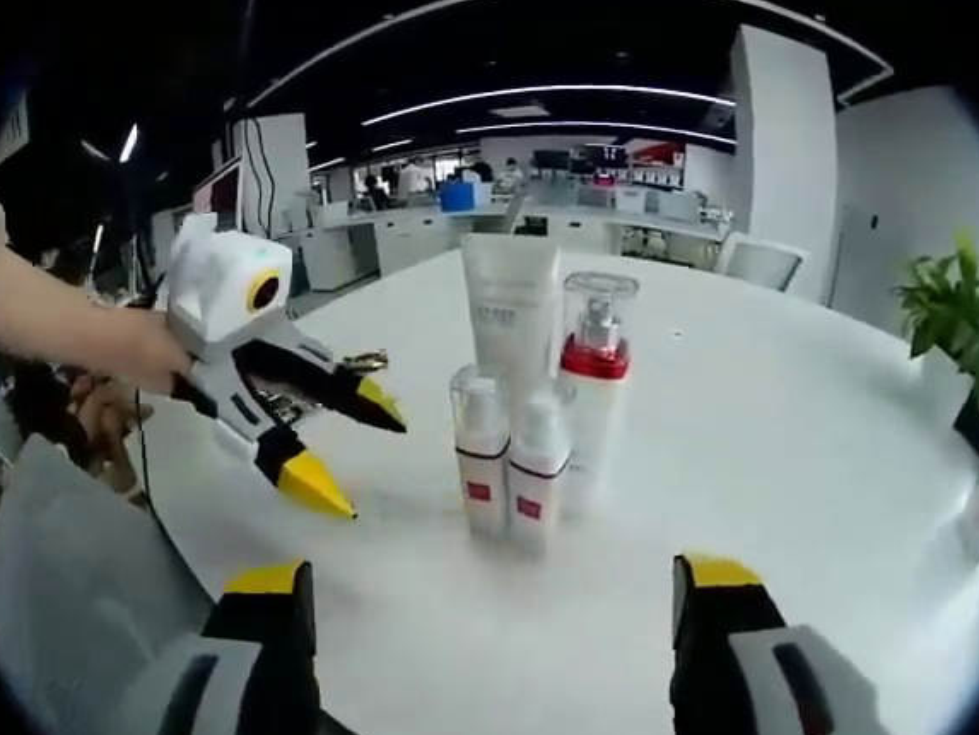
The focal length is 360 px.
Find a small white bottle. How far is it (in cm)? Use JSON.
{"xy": [540, 438], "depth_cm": 17.7}
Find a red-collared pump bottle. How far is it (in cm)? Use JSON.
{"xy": [593, 368], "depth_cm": 18.7}
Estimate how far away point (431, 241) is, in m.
2.622
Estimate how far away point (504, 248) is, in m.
0.186
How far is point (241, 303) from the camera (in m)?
0.162
